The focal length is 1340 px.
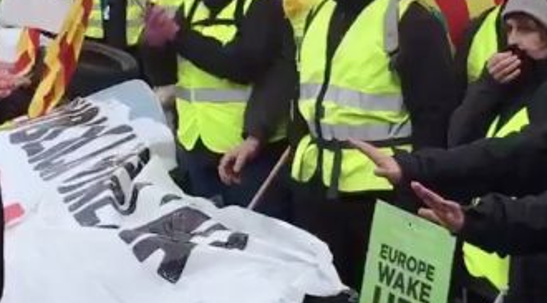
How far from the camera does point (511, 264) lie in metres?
3.63

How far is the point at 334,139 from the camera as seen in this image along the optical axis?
478 cm

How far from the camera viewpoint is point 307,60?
4.93 metres

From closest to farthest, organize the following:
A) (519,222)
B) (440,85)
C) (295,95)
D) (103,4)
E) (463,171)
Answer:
(519,222) → (463,171) → (440,85) → (295,95) → (103,4)

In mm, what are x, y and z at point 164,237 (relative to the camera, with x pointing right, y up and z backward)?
(-339, -269, -4200)

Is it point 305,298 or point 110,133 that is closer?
point 305,298

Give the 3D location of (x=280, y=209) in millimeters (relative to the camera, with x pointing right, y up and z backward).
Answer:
(31, -240, -5555)

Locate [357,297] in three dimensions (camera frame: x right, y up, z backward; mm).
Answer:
(243, -424, -3889)

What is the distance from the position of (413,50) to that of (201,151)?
1.51 m

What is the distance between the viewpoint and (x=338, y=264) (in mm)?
4926

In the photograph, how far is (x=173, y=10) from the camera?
619 cm

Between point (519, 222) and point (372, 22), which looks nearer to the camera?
point (519, 222)

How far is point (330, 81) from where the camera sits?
479 cm

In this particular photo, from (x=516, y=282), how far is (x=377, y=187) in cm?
128

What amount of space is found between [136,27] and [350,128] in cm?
412

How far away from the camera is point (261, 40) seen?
5654 millimetres

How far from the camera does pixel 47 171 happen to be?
16.5 feet

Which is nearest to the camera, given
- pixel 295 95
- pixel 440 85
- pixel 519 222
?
pixel 519 222

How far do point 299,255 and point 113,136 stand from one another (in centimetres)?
154

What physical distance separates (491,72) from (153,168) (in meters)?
1.35

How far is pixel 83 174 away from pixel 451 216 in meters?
2.09

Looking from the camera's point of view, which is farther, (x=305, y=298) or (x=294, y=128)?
(x=294, y=128)

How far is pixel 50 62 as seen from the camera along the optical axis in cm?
630
